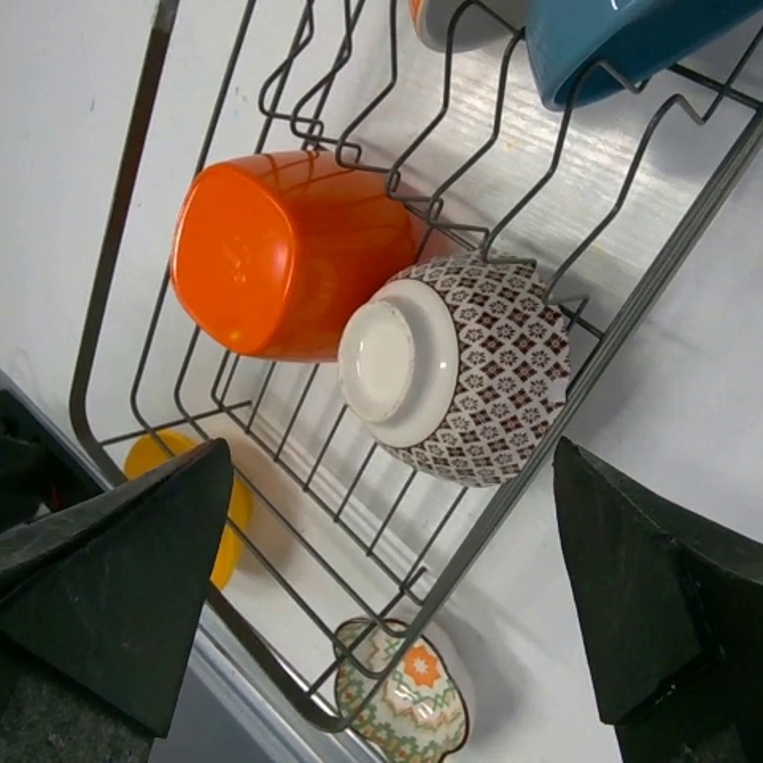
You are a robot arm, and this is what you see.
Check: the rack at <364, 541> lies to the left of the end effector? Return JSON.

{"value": true}

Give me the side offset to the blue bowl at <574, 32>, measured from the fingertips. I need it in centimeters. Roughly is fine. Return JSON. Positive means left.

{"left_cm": -5}

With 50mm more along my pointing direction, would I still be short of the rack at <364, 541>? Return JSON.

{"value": true}

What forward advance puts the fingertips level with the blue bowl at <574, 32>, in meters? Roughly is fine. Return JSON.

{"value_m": 0.11}

